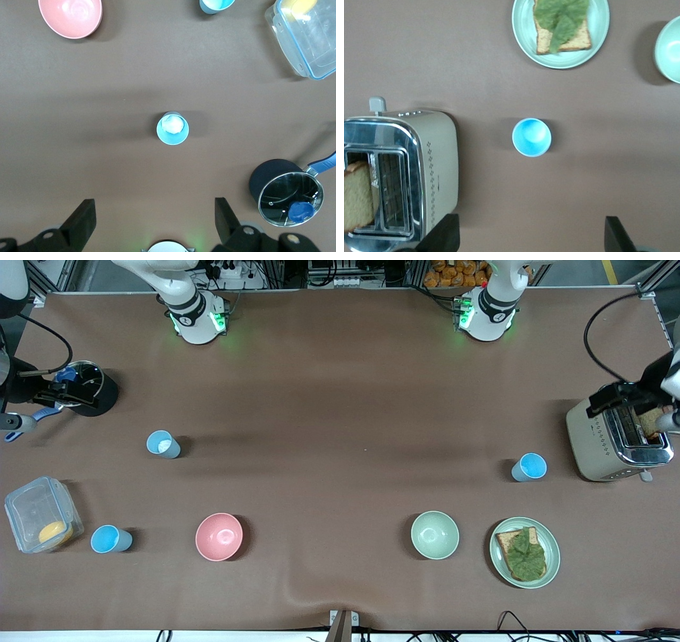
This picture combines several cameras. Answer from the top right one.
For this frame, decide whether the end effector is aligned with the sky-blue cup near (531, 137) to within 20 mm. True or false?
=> False.
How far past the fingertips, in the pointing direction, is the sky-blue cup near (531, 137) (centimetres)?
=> Roughly 40.7 cm.
